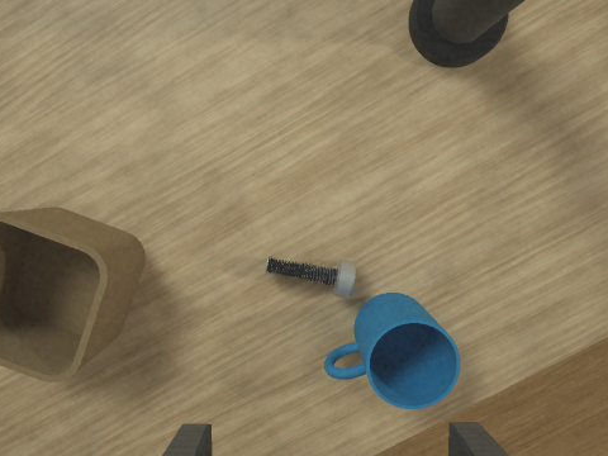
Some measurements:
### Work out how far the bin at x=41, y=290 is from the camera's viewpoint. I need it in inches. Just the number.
17.4

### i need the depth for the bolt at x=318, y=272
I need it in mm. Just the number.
417

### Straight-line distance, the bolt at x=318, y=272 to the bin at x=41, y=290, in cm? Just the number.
29.7

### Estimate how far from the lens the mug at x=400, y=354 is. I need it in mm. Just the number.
449

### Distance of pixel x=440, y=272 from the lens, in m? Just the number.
0.443

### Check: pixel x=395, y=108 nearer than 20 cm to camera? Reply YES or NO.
NO

